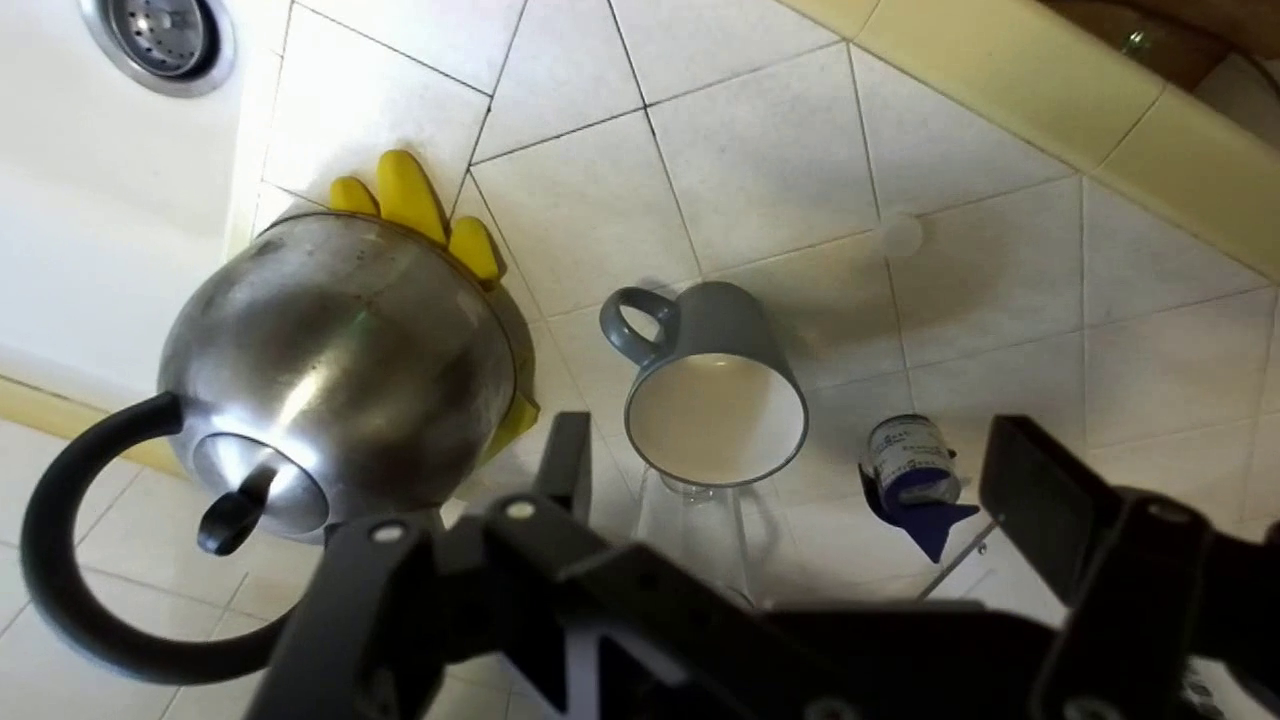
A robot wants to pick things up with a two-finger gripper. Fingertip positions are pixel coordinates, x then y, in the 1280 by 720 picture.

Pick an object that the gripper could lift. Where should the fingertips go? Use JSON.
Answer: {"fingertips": [[846, 492], [974, 474]]}

